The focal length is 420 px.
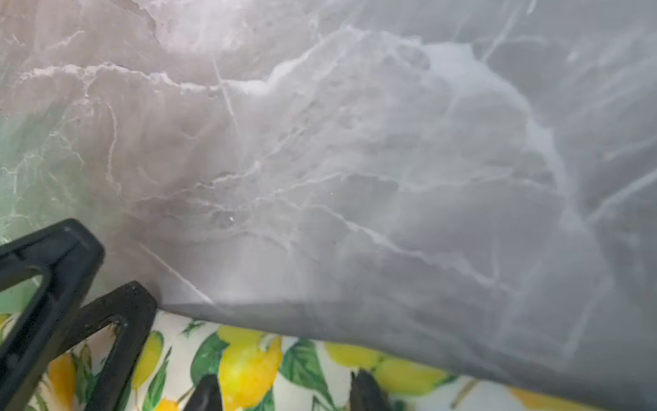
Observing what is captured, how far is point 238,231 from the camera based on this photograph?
6.01 inches

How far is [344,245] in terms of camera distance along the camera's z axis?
127 mm

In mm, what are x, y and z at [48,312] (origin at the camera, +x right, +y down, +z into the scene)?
(-74, 26, 107)

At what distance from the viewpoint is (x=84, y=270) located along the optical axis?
11.3 cm

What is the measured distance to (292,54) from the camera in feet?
0.459

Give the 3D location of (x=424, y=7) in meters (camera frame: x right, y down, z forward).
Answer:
(0.026, -0.050, 0.113)

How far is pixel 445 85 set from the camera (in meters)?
0.109

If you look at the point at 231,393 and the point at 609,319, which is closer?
the point at 609,319

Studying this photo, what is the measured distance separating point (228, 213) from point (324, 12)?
75 millimetres

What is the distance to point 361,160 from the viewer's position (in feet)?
0.405

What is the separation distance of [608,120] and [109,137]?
0.212 metres

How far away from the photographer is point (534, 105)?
0.098 m

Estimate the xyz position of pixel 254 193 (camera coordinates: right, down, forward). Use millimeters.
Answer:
(-27, -4, 148)

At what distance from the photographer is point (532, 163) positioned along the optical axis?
98 millimetres

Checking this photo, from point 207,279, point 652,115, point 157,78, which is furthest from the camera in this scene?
point 157,78

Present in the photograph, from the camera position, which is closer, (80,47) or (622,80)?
(622,80)

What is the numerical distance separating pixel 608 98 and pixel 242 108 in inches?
4.32

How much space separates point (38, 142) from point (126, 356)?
0.625ft

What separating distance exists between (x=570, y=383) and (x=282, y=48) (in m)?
0.116

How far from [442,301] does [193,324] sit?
0.304 ft

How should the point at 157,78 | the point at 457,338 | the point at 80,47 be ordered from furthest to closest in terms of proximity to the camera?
the point at 80,47 → the point at 157,78 → the point at 457,338

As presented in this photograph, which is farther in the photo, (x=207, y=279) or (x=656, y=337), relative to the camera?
(x=207, y=279)

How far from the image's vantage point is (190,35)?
0.570 ft
